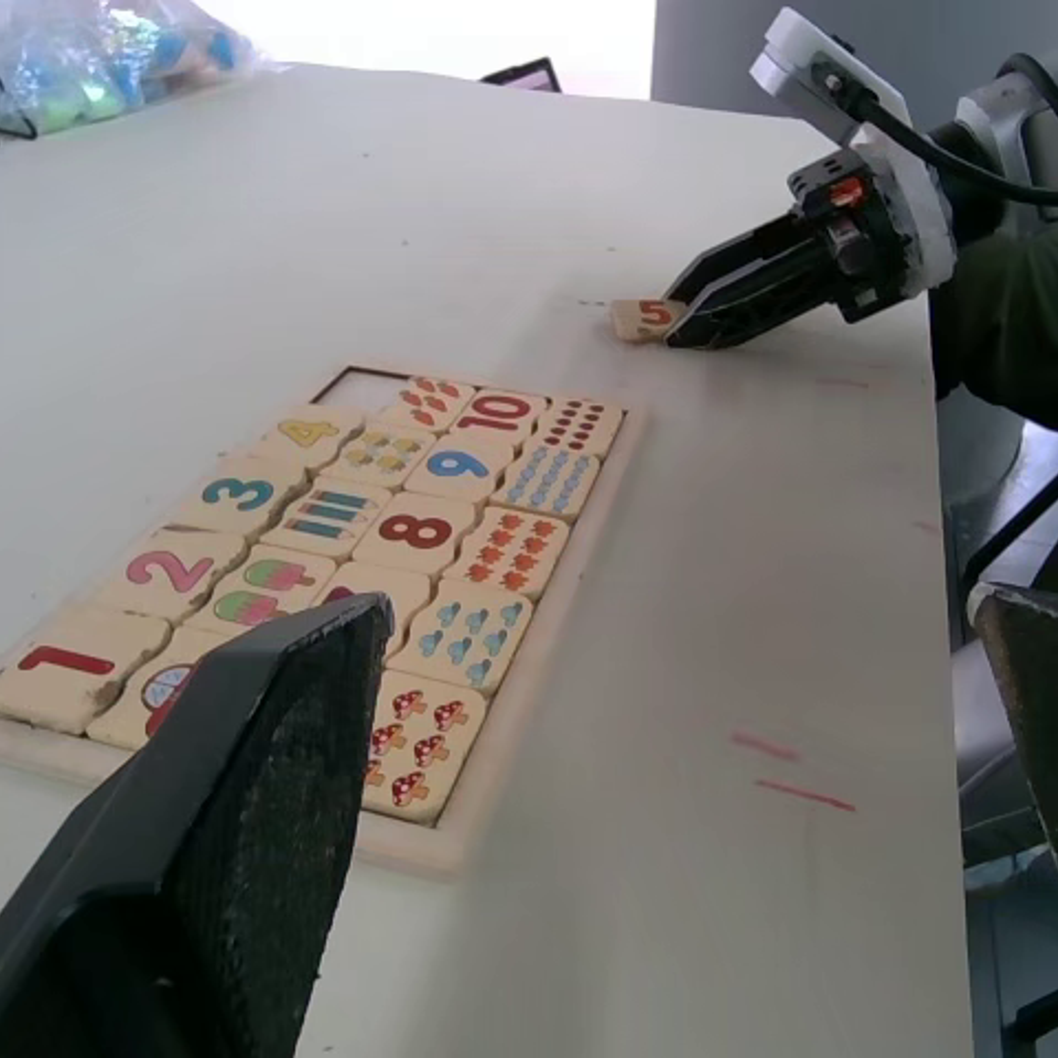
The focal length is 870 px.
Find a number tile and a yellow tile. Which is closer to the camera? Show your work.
Number tile: pixel (243, 497), depth ≈ 26.5 cm
Yellow tile: pixel (155, 684), depth ≈ 20.2 cm
Depths: 20.2 < 26.5
Answer: yellow tile
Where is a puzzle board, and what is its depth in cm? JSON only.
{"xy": [455, 497], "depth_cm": 27.2}
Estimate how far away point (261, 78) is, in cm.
75.2
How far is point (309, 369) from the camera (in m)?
0.340
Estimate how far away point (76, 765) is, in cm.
18.5
